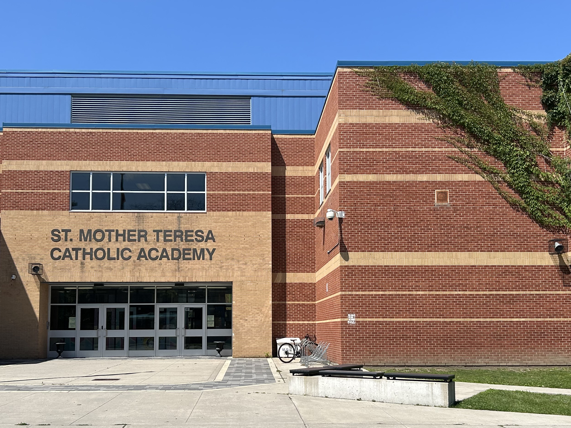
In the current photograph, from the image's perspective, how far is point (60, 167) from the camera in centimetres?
2686

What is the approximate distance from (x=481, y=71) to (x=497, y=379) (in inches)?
382

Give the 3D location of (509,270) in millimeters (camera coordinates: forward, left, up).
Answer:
(20623, -6637, -1689)

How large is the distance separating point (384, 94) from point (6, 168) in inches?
593

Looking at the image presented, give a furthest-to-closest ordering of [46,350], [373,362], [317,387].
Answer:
[46,350]
[373,362]
[317,387]

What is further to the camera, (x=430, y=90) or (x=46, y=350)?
(x=46, y=350)

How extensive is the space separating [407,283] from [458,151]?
4375 millimetres

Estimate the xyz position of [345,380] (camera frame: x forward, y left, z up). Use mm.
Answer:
(13870, -1199, -3343)

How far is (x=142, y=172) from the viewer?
27272 mm

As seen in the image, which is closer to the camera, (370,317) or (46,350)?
(370,317)

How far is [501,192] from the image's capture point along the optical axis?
21.0m

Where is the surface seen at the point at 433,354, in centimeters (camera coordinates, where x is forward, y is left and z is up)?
(2027, -432, -412)

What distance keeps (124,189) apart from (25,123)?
17.0 ft

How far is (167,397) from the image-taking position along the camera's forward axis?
1397 cm

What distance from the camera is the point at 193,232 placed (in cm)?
2700

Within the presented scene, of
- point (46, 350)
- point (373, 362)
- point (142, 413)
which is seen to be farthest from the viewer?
point (46, 350)

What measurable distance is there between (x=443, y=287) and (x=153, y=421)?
1193 centimetres

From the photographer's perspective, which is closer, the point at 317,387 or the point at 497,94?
the point at 317,387

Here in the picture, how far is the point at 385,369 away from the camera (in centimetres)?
1972

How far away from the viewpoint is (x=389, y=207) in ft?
68.7

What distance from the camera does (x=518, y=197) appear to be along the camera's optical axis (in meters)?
20.9

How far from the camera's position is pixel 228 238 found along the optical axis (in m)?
27.1

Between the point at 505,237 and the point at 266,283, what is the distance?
9750mm
